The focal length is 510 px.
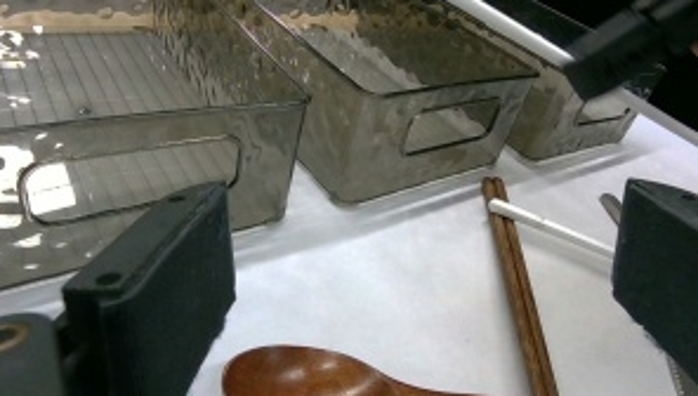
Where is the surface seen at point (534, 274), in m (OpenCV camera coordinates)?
(0.108, 0.045, 0.294)

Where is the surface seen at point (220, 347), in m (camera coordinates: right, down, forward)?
(-0.052, 0.061, 0.218)

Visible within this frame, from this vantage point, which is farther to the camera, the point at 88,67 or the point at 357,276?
the point at 88,67

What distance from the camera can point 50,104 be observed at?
1.056 ft

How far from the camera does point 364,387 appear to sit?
7.89 inches

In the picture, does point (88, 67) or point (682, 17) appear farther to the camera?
point (88, 67)

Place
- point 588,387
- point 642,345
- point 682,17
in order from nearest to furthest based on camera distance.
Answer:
1. point 682,17
2. point 588,387
3. point 642,345

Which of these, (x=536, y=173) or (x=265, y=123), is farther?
(x=536, y=173)

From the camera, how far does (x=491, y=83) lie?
0.308m

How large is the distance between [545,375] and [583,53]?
0.146 meters

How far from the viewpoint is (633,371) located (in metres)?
0.251

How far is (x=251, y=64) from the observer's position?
0.949 ft

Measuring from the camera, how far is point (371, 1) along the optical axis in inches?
19.03

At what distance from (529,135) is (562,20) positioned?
0.189 meters

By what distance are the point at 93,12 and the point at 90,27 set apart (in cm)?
1.1

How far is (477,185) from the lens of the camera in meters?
0.357

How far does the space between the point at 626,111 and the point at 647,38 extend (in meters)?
0.246

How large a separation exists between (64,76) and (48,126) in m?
0.194

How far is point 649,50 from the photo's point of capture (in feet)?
0.705

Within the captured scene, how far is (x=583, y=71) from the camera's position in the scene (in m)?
0.225

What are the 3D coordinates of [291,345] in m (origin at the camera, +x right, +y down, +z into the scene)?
(-0.022, 0.058, 0.207)

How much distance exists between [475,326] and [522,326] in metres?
0.023

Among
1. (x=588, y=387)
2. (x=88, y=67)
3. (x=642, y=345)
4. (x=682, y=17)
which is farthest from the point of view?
(x=88, y=67)
